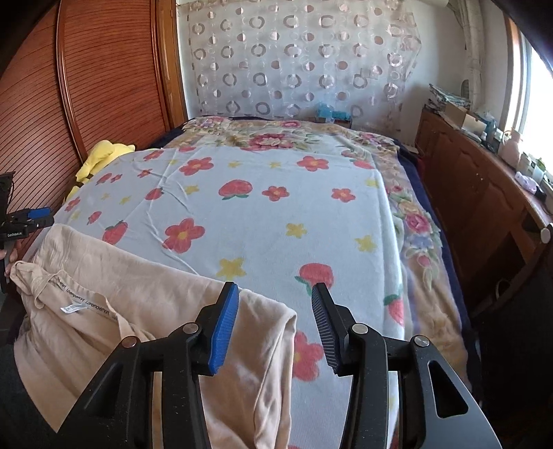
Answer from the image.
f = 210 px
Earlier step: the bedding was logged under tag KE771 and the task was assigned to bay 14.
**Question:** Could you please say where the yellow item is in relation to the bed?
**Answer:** The yellow item is at the left edge of the bed, near the wooden furniture.

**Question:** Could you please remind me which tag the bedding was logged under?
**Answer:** The bedding was logged under tag KE771.

**Question:** Nearer to camera: the surface at column 262, row 285, or the flowered sheet seen at column 276, row 221?
**Answer:** The surface at column 262, row 285.

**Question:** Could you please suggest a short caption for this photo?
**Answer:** Gripper over a bed in a bedroom

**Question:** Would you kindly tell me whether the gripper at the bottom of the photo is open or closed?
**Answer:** Open

